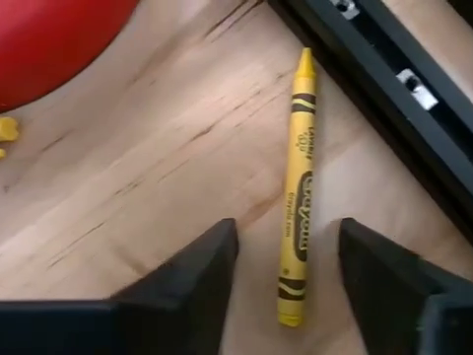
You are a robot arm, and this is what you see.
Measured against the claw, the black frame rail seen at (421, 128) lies right.
